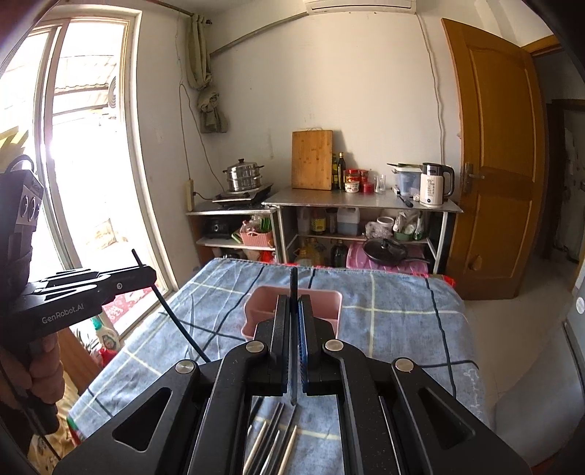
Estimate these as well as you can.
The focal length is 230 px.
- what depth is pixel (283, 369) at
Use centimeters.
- 7 centimeters.
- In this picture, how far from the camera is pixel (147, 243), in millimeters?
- 1395 millimeters.
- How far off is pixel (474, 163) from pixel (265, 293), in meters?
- 1.37 meters.
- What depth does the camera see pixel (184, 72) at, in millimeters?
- 1203 millimeters.
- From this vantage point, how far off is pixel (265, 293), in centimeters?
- 39 centimeters.
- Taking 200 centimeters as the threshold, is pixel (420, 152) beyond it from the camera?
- No.
